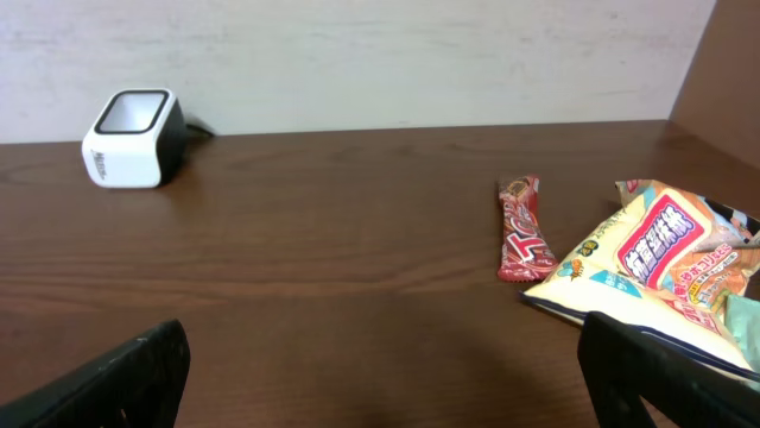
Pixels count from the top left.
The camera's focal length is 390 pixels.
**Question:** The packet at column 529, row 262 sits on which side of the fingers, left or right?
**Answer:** Right

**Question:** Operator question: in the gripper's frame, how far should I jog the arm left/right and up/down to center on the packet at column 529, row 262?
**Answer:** 129 millimeters right, 104 millimeters down

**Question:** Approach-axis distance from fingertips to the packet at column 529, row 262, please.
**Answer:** 211 millimeters

